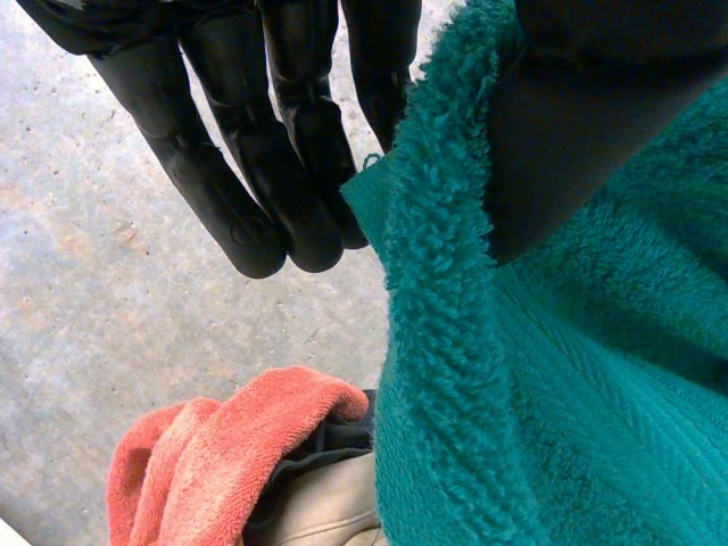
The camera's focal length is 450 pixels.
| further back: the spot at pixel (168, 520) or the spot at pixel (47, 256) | the spot at pixel (47, 256) |
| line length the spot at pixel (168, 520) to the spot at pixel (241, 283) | 38.0 cm |
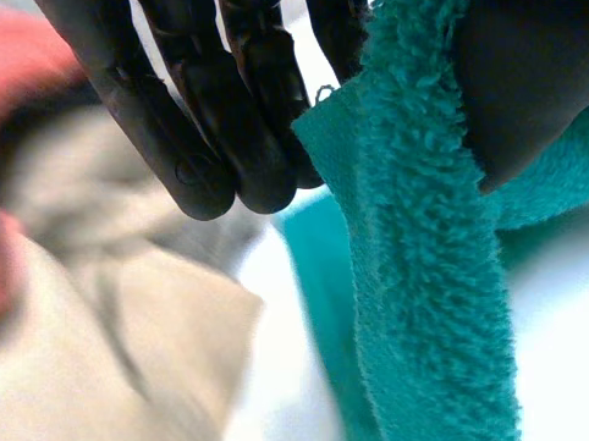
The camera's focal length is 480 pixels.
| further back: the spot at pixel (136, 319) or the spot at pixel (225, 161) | the spot at pixel (136, 319) |
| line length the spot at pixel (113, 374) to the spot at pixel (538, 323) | 16.4 cm |
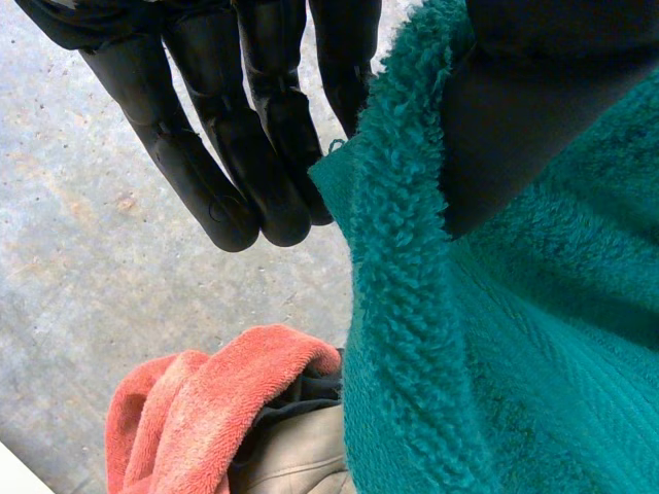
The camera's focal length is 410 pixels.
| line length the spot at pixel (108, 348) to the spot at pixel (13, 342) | 11.7 cm |
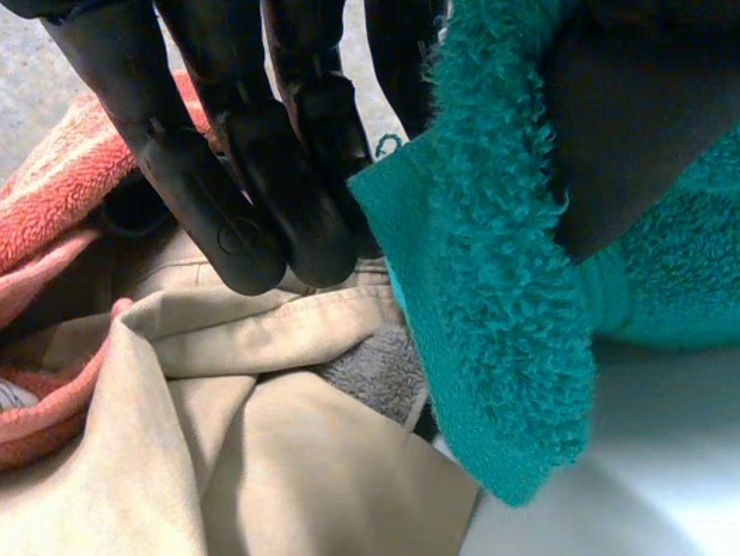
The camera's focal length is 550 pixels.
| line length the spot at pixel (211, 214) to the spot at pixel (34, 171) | 17.1 cm |
